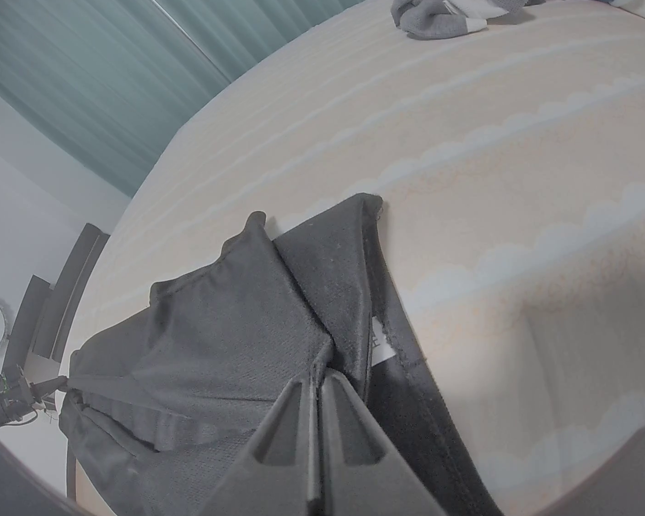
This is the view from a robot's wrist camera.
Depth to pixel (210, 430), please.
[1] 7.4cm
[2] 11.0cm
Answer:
2
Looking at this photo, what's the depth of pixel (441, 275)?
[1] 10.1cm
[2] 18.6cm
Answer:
1
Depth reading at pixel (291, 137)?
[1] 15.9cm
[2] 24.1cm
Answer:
2
